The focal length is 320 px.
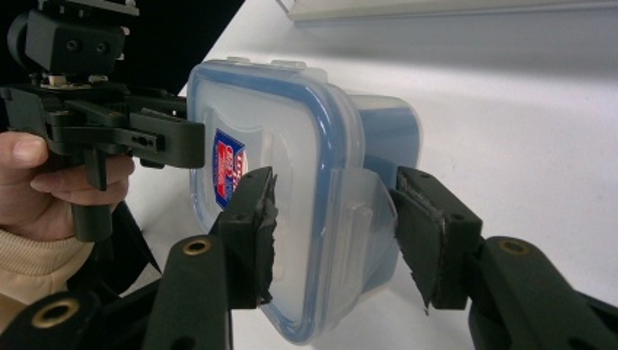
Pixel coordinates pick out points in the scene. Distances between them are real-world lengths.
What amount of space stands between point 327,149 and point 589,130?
14.3 cm

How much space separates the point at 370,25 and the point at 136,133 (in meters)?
0.214

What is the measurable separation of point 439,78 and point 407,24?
0.225 feet

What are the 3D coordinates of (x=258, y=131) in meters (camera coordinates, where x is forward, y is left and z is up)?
(0.109, 0.017, 0.015)

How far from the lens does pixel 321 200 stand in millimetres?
81

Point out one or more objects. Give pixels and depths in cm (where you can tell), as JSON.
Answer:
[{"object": "clear food container", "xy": [306, 124]}, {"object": "small red-and-blue label", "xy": [228, 169], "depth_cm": 13.8}]

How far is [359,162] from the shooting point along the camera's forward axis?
0.269 feet

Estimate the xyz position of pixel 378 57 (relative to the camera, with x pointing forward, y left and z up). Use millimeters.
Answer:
(251, -55, 93)

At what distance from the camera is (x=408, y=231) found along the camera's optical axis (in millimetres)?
87

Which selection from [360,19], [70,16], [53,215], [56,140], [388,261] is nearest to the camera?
[388,261]

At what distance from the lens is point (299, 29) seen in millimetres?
343

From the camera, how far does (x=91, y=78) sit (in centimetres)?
20.3

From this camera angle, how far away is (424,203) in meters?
0.080

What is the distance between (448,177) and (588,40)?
0.324ft

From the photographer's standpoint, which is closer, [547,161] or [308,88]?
[308,88]

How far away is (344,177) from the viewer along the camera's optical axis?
7.9 cm

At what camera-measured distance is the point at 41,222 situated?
0.729 feet

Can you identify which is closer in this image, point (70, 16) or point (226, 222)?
point (226, 222)
